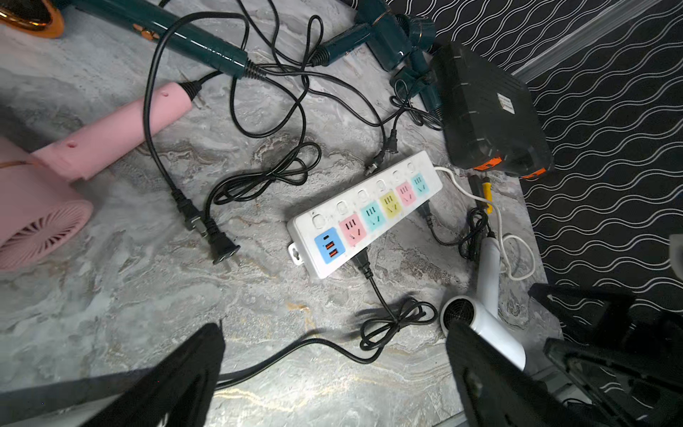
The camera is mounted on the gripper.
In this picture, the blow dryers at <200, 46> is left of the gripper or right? Left
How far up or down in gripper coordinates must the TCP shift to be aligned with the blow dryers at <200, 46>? 113 mm up
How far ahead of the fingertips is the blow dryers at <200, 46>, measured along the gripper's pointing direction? 257 mm
